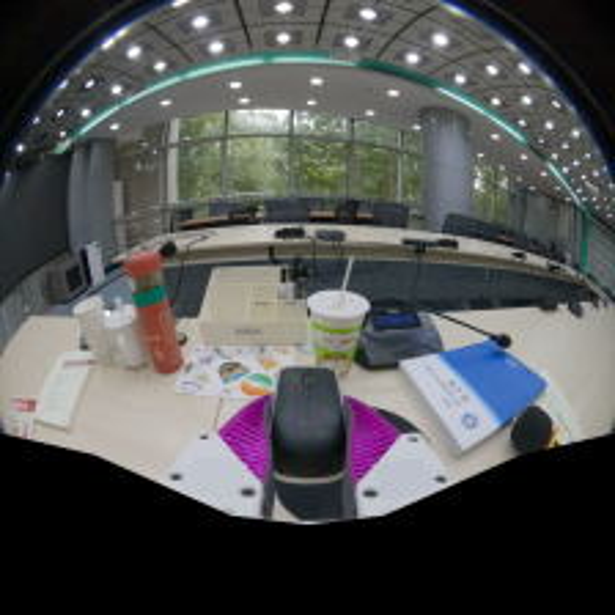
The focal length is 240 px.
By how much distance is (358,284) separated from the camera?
1.728 m

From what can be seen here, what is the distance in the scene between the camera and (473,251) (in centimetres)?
161.3

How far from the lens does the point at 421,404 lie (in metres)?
0.329

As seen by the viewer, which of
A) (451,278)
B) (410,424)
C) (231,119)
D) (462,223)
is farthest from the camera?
(231,119)

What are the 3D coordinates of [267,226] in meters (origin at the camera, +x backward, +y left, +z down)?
(-2.088, 0.366, -0.731)

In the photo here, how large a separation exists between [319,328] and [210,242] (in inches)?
55.33

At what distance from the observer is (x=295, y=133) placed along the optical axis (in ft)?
13.303

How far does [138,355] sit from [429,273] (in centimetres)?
209.5

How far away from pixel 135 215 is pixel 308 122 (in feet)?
14.029

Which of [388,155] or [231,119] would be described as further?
[388,155]

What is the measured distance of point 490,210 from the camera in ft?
16.299

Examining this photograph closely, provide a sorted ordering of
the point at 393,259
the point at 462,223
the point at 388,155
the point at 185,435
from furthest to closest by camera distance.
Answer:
the point at 388,155 > the point at 462,223 > the point at 393,259 > the point at 185,435

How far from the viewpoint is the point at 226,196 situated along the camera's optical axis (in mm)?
4485

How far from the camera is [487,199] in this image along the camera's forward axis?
4.805m

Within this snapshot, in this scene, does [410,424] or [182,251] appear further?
[182,251]

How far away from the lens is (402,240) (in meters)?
1.521

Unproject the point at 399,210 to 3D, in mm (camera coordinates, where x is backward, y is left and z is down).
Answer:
(-2783, -1187, -1254)

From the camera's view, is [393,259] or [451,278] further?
[451,278]

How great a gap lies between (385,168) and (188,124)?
15.024 ft

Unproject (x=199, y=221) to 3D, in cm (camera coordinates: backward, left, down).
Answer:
(-313.8, 160.9, -126.8)

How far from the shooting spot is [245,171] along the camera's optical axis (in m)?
4.325

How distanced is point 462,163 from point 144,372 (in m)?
4.450

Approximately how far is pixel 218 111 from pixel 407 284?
192.94 inches
